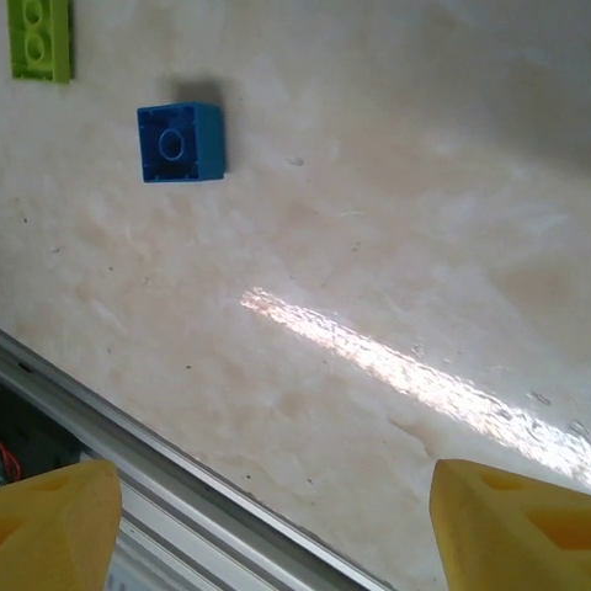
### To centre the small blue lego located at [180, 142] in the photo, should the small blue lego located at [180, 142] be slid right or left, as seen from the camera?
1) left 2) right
2)

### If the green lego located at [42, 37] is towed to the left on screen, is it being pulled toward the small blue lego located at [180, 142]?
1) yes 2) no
2)

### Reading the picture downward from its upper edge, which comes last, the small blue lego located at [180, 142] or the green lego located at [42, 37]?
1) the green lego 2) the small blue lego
2)

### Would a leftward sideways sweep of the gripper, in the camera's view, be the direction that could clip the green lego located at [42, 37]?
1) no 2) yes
2)

